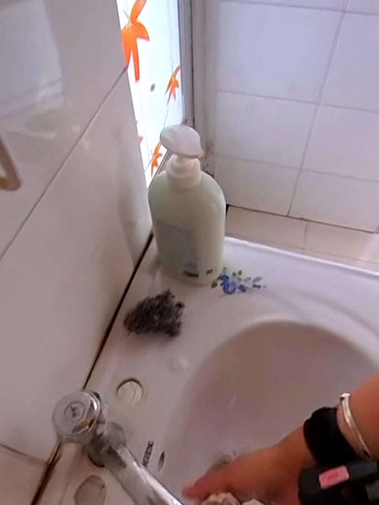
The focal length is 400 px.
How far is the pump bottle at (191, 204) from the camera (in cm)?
47.5
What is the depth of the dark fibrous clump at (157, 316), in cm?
49.8
